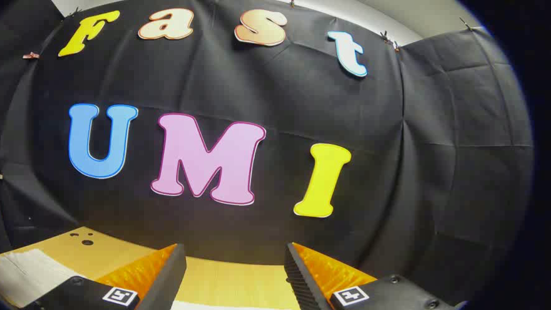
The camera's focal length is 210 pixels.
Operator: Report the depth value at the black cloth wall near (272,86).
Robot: The depth is 72.5 centimetres.
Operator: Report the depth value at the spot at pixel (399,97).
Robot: The depth is 91.4 centimetres.
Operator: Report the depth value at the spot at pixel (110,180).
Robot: The depth is 57.5 centimetres.
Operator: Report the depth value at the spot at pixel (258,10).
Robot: The depth is 70.6 centimetres.
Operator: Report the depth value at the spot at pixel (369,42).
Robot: The depth is 88.3 centimetres.
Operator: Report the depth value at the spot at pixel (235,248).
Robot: The depth is 74.0 centimetres.
